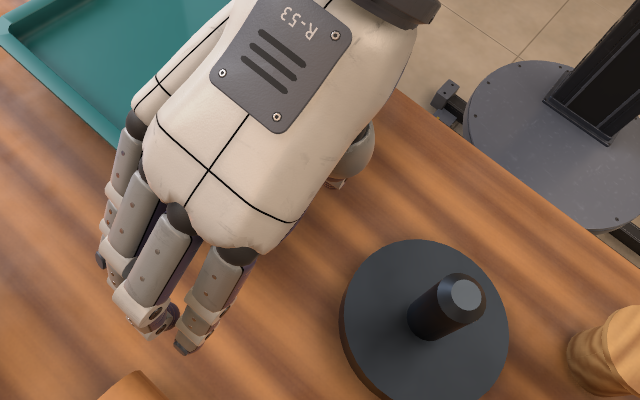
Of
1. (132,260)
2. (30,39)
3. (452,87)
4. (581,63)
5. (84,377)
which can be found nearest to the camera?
(132,260)

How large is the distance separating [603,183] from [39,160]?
3.570 feet

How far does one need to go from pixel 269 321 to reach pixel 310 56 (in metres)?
0.210

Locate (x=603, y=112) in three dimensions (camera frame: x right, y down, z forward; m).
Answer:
(0.624, -0.193, 1.062)

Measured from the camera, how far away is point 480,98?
43.87 inches

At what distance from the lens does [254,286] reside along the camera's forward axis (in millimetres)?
325

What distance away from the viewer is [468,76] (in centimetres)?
149.1

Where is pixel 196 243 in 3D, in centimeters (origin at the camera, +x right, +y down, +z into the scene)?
(-4.5, 1.6, 17.5)

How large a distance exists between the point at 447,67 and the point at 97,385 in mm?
1417

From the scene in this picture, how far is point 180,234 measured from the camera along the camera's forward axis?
0.170 metres

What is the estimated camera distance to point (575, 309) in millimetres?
351

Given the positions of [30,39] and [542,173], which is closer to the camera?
[30,39]

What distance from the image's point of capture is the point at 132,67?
0.354 meters

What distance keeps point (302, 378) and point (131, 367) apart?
105 mm

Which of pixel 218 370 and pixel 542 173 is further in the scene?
pixel 542 173

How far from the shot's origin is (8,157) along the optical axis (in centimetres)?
34.0

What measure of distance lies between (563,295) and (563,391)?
68mm

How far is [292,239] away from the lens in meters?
0.344

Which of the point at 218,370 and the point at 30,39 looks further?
the point at 30,39

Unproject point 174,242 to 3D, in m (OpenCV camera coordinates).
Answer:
(-0.051, 0.015, 0.171)

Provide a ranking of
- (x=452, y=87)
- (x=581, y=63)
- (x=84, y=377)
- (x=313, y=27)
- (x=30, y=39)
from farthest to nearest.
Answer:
(x=452, y=87) → (x=581, y=63) → (x=30, y=39) → (x=84, y=377) → (x=313, y=27)

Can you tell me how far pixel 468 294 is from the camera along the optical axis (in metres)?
0.257

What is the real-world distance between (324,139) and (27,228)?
0.845 ft
